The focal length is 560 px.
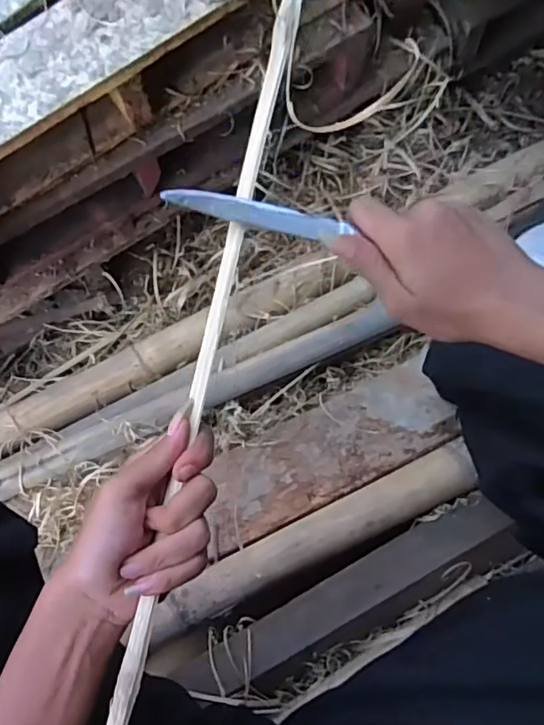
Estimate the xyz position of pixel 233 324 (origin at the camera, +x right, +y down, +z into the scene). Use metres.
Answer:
(-0.063, -0.054, 0.866)

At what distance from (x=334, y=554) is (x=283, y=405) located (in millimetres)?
205

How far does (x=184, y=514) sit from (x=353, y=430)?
373 millimetres

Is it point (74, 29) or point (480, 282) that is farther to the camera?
point (74, 29)

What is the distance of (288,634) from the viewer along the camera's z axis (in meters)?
0.550

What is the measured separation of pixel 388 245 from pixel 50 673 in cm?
33.0

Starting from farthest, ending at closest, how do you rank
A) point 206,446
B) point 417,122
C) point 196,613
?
point 417,122
point 196,613
point 206,446

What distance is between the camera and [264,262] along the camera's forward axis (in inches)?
37.46

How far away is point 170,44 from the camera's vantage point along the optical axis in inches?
25.88

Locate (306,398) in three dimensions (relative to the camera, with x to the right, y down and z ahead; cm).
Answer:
(4.1, 4.9, 70.7)

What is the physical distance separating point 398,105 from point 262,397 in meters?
0.558

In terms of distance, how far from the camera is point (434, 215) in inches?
14.13

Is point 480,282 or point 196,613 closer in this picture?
point 480,282

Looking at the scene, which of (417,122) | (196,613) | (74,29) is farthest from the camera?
(417,122)

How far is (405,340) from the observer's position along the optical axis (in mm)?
725

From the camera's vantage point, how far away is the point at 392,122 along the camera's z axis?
38.58 inches

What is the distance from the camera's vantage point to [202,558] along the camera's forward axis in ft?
1.031

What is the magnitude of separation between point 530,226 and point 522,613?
16.86 inches

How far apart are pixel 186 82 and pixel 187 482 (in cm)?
61.3

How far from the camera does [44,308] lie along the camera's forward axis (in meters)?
0.926

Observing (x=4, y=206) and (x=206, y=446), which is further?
(x=4, y=206)

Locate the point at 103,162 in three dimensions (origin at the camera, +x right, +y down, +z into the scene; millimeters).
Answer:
(-225, -261, 743)

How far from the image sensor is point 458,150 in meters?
0.965
